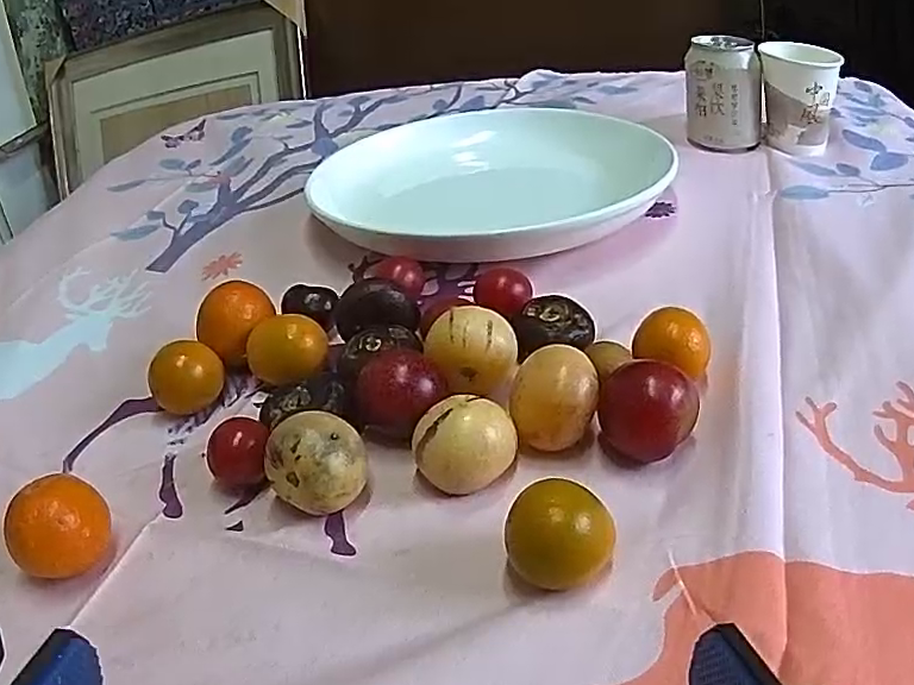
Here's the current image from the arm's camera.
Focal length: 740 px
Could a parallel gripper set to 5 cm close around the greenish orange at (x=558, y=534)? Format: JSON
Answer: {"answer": true}
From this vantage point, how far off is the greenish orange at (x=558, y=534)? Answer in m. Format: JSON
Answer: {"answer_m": 0.209}
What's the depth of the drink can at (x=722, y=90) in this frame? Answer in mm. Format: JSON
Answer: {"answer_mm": 457}
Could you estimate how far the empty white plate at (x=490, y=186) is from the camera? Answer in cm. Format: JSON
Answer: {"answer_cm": 47.4}
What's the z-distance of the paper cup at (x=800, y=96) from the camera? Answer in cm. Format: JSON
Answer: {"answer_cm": 43.4}
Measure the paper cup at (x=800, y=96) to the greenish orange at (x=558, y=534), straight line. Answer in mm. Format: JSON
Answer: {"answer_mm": 427}
